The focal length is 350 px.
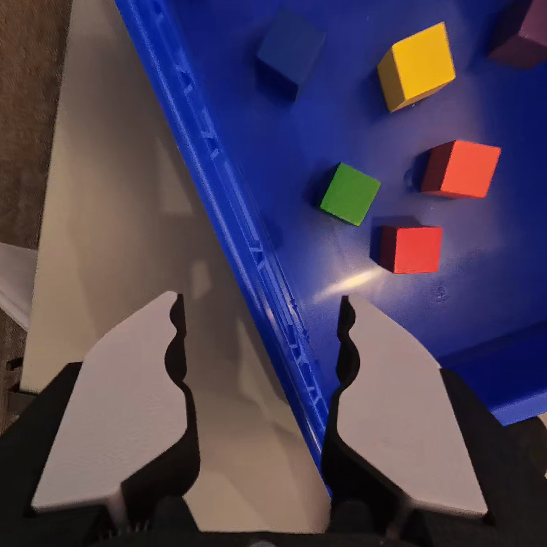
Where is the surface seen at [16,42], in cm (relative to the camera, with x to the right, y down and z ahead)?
(-57.8, -50.1, 85.1)

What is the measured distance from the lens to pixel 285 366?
0.143 meters

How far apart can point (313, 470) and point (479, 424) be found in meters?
0.217

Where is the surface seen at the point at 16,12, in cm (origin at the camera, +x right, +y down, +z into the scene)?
(-56.7, -55.5, 84.4)

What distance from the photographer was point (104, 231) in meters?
0.219

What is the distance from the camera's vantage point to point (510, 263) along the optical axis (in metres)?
0.232

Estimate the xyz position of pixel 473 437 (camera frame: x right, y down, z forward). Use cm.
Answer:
(4.1, 3.5, 7.0)

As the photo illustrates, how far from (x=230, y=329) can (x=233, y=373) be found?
0.108 feet

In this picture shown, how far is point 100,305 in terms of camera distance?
22.6 centimetres

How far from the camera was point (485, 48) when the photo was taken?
21.2 centimetres

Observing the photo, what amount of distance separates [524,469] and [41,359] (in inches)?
10.46

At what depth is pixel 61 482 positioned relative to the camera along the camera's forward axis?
2.26 inches

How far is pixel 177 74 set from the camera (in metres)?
0.135

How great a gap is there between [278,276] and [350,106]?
10.3cm

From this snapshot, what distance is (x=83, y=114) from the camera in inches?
8.22

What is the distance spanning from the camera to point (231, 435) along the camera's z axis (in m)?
0.246
